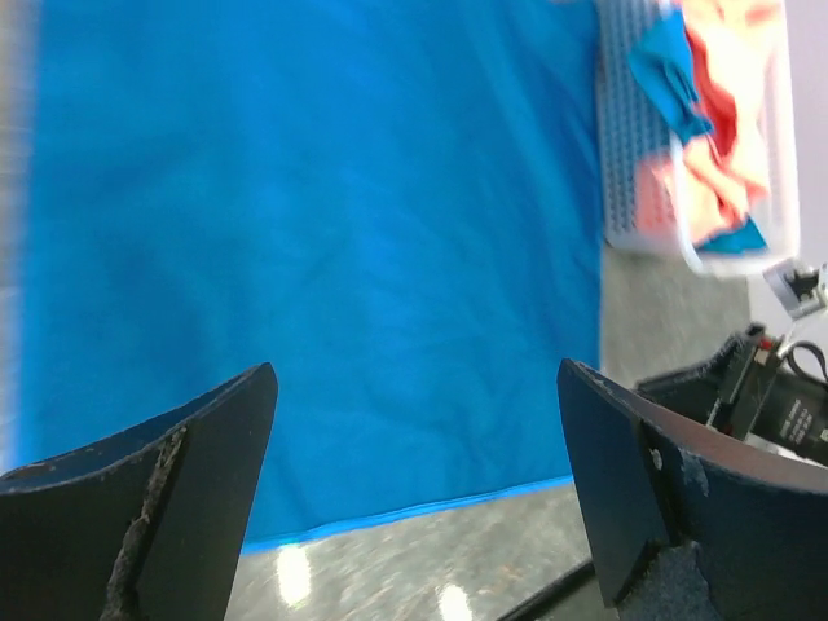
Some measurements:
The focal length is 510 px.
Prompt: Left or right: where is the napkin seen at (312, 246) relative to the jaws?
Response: Left.

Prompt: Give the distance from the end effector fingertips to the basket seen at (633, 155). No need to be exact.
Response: 41cm.

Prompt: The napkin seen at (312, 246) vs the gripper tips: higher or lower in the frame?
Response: Higher.

